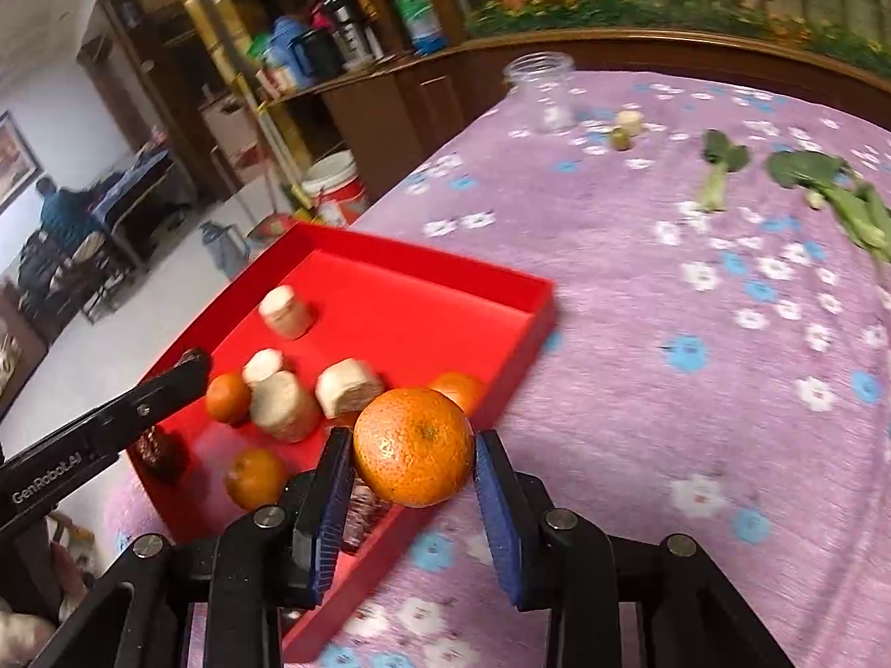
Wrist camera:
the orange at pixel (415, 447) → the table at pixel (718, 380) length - 7 inches
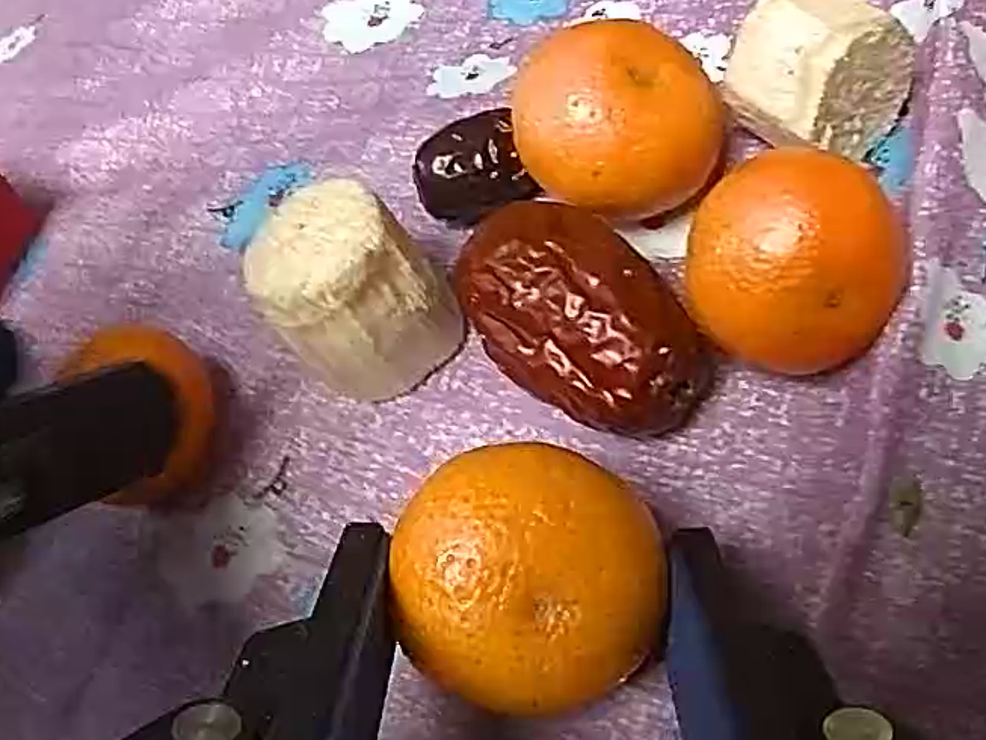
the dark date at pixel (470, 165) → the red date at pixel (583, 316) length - 2 inches
